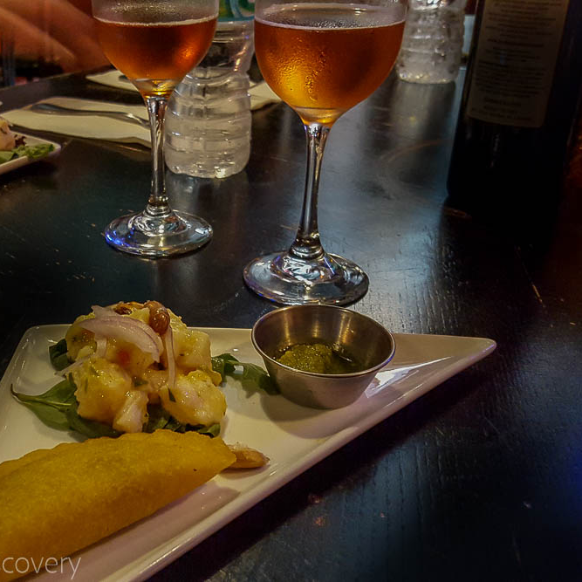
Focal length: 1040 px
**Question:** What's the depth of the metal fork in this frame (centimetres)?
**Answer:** It's about 85.6 cm away.

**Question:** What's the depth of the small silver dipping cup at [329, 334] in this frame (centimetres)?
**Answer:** It's about 53.8 cm away.

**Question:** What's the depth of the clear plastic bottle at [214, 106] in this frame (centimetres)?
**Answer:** It's about 75.4 cm away.

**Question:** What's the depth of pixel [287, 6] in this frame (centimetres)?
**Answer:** It's about 56.3 cm away.

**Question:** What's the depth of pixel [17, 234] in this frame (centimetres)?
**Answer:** It's about 66.9 cm away.

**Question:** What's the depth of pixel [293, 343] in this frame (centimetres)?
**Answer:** It's about 53.5 cm away.

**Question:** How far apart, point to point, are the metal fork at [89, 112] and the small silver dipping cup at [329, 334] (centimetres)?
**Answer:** The distance is about 39.3 cm.

